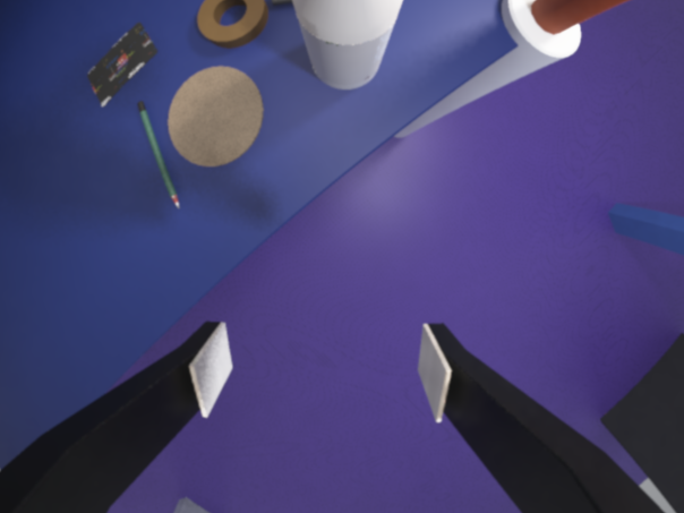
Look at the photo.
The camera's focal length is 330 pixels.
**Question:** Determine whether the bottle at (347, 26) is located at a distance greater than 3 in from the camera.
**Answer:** Yep

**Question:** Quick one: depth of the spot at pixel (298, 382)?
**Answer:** Its depth is about 54.5 in.

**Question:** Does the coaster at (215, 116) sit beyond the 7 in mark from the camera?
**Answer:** Yep

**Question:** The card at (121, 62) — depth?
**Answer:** Somewhere near 9.7 in.

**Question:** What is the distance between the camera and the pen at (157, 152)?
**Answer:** Roughly 10.6 in.

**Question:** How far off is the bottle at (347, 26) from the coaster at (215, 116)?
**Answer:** I'd say 6.8 in.

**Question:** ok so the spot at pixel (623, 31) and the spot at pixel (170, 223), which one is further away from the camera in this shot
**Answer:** The spot at pixel (623, 31), I'd say.

